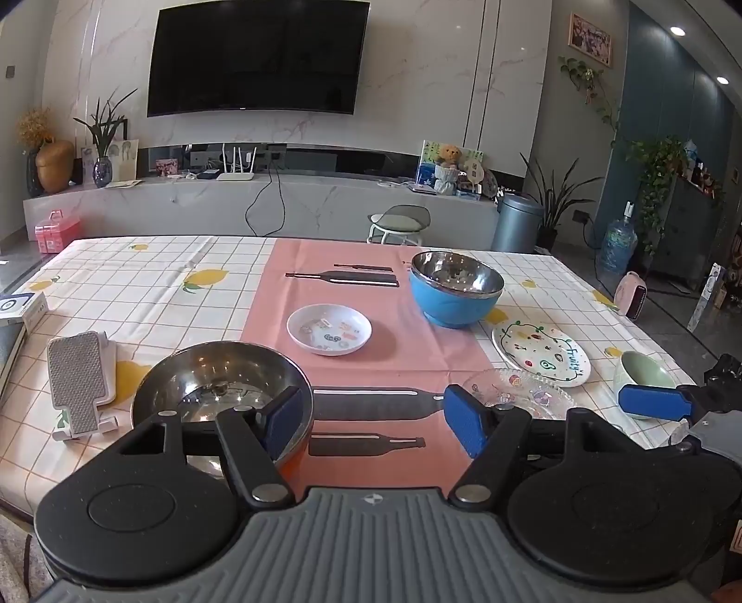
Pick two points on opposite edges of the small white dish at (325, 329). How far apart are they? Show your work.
True span ~ 9.8 cm
Edges: (287, 330), (371, 330)
Span in the image = 371 - 287 = 84 px
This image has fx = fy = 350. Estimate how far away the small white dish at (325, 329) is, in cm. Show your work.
Depth = focal length * true span / span in the image = 350 * 9.8 / 84 = 40.8 cm
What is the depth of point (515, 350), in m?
0.414
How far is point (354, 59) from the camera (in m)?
1.479
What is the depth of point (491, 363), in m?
0.395
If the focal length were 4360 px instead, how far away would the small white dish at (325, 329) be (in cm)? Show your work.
Depth = focal length * true span / span in the image = 4360 * 9.8 / 84 = 508.7 cm
